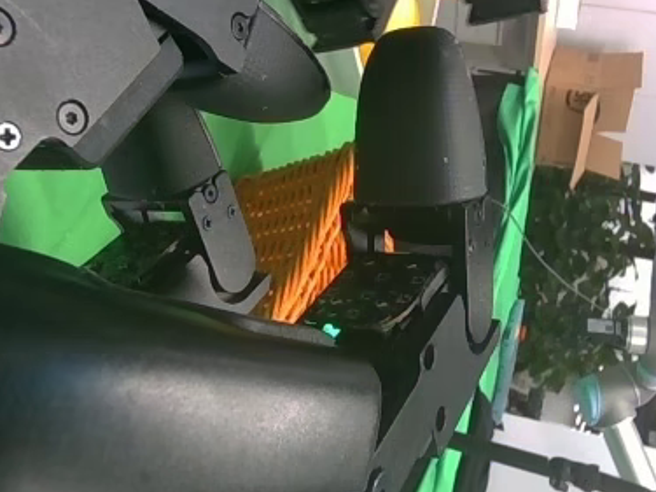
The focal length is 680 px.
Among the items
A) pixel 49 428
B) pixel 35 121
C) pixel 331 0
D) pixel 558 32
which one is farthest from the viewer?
pixel 558 32

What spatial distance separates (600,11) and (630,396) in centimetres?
128.7

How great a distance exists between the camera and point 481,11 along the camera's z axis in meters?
0.244

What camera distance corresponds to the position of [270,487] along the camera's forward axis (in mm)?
95

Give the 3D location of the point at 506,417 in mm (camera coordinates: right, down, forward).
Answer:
(516, 495, 1954)

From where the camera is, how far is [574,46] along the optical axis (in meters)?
2.223

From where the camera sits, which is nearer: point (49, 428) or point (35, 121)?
point (49, 428)

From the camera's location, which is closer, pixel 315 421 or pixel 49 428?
pixel 49 428

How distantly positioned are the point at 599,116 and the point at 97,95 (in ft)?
7.616

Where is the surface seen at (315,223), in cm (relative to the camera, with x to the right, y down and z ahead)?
(-0.5, -1.1, 32.9)

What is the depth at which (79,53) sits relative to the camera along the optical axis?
103 millimetres

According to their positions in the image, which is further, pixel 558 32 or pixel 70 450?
pixel 558 32

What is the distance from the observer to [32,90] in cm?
9.7

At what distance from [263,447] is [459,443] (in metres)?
0.859

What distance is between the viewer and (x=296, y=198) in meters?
0.352

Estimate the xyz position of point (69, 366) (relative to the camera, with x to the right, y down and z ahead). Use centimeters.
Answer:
(-2.7, 1.3, 7.5)

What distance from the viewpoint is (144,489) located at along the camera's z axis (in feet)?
0.263

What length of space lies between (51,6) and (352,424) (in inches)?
2.98

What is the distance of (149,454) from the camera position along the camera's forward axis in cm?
8.0

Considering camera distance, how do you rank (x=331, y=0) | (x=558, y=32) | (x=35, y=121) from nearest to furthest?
(x=35, y=121) → (x=331, y=0) → (x=558, y=32)

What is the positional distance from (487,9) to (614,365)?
1505mm

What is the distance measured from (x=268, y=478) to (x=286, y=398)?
0.011 meters

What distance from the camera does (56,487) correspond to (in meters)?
0.072
